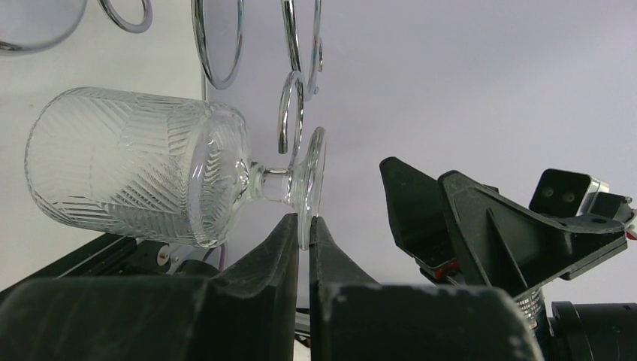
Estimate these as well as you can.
How far off is the surface at 461,174 from the surface at 627,128? (in millimetres) No need to be exact.
Answer: 575 millimeters
I need to know which is nearer the camera, the surface at 433,153 or the surface at 461,174.
Answer: the surface at 461,174
Give an estimate of the distance between the surface at 548,219 and the surface at 263,287. (in millimetres) No need to be exact.
Answer: 189 millimeters
From the camera, how far is the surface at 548,219? (in millimetres) No need to be exact.
Answer: 187 millimeters
Find the distance between the surface at 627,128 and the camera. (in millimetres) No need to be exact.
Answer: 536 millimeters
The surface at 500,182 or the surface at 46,301, farther from camera?
Answer: the surface at 500,182
What depth would a depth sensor at the camera report for the surface at 263,287? (in millimetres) No need to be exact.
Answer: 67 millimeters
How far does the surface at 500,182 sit from the surface at 433,153? (in millimetres) No need to be exact.
Answer: 139 millimeters
